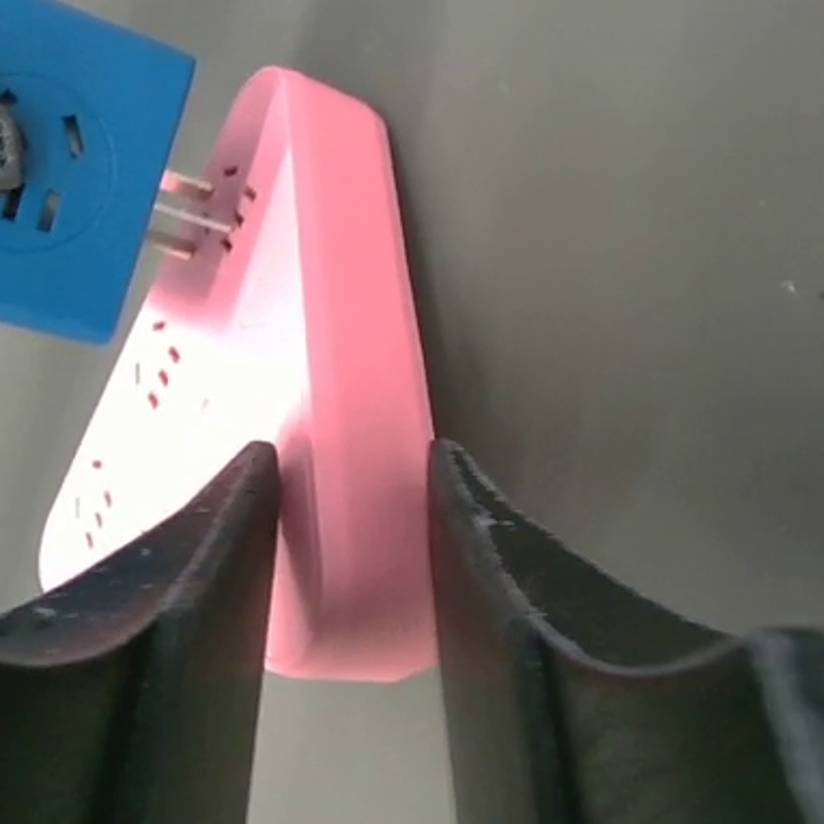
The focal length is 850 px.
Input: How far is the fingertip position from the pink socket strip in centimeters? No need to be exact.
Output: 3
Input: From the jaws, how far left or right is the plug at 41,252 in centimeters? No need to be exact. Use signs: + is right.
Output: -6
Input: What's the along-axis gap between the gripper tips and the plug at 41,252 in centimeters? No need to be exact.
Output: 3
